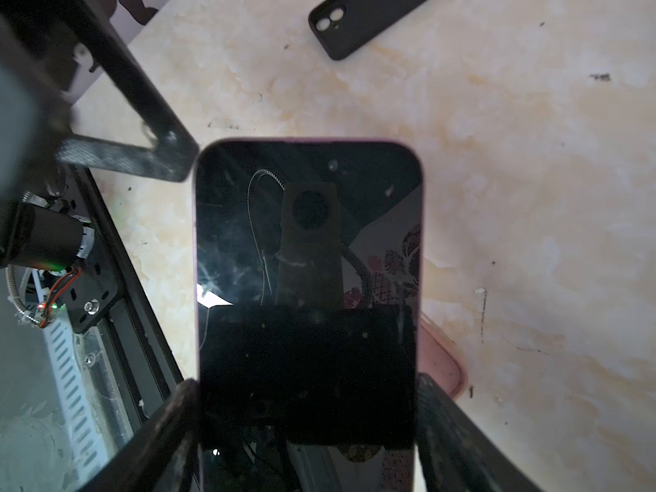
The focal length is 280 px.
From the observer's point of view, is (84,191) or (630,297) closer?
(630,297)

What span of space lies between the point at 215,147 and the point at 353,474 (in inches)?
4.15

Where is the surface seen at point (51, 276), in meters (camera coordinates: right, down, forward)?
(-0.366, 0.037, 0.336)

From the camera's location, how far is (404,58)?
0.27 metres

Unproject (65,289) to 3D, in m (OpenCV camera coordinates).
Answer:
(-0.308, 0.048, 0.299)

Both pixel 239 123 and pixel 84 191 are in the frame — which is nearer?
pixel 239 123

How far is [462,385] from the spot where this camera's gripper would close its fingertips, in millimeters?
148

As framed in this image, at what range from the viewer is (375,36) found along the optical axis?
285 millimetres

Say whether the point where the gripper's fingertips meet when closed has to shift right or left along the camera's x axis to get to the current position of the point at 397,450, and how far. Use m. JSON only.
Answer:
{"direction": "right", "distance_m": 0.030}

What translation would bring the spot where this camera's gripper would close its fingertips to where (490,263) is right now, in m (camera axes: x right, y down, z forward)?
(0.126, -0.035, 0.116)

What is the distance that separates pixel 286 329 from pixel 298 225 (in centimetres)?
3.1

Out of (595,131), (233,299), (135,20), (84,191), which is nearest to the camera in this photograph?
(233,299)

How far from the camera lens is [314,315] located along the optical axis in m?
0.09

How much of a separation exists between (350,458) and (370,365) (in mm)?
29

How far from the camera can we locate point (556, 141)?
220 millimetres

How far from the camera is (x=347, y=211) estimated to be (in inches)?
3.36

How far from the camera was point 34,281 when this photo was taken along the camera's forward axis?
331 millimetres

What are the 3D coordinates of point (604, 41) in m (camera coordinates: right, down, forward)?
(0.214, -0.149, 0.228)

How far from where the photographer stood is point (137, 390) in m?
0.26

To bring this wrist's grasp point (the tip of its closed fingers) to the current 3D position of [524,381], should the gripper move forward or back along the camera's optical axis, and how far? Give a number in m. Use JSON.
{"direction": "forward", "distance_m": 0.096}

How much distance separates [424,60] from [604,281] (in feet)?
0.71

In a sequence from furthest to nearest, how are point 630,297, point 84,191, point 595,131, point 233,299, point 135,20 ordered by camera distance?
point 135,20 > point 84,191 > point 595,131 > point 630,297 > point 233,299

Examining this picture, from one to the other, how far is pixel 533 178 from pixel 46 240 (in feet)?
1.47

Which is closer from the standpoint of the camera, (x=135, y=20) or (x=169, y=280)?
(x=169, y=280)

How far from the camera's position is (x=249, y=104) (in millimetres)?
309

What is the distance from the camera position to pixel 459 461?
0.238 feet

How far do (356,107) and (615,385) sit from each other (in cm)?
26.4
